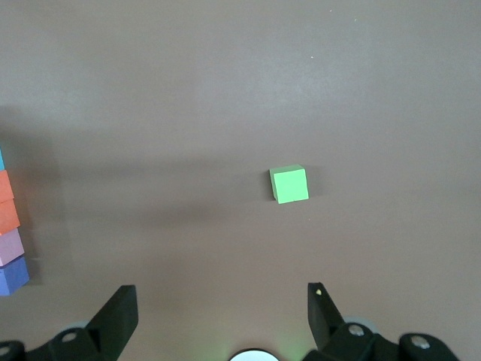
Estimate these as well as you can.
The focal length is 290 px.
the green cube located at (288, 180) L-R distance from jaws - 0.10m right.
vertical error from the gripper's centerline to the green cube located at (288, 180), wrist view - 0.02m up.
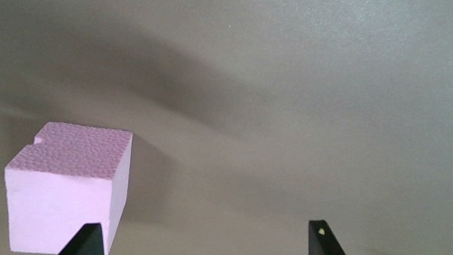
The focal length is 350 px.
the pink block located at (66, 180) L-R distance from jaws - 0.08m left.
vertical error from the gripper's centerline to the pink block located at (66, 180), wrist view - 0.01m up.
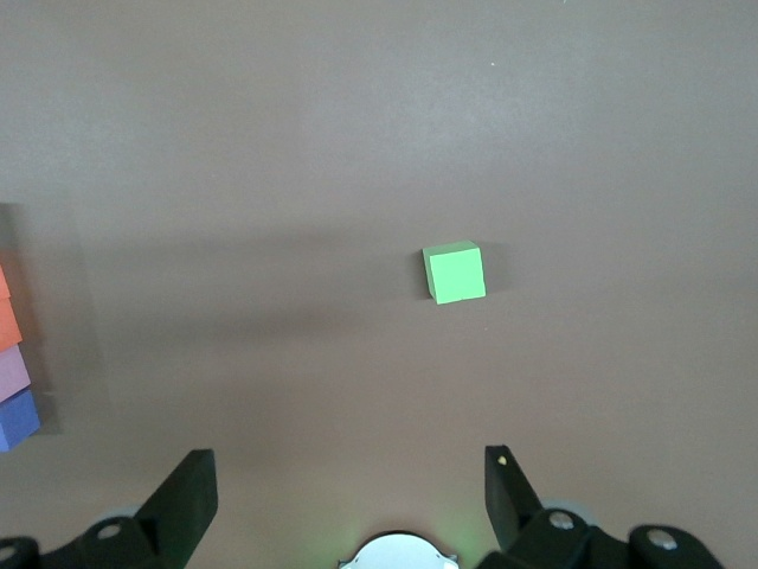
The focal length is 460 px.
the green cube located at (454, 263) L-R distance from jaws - 0.10m right.
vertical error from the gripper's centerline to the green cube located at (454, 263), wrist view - 0.04m up.
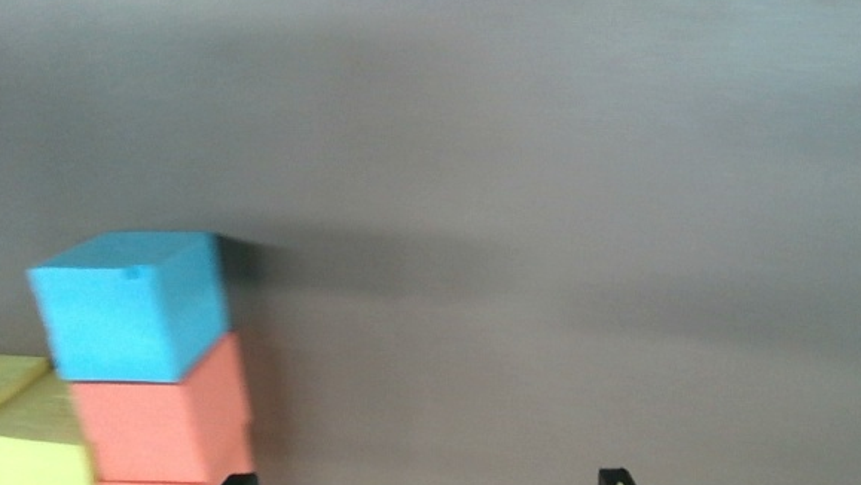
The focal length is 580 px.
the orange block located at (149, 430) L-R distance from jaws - 0.15m left.
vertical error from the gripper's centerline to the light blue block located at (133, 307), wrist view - 0.03m up.
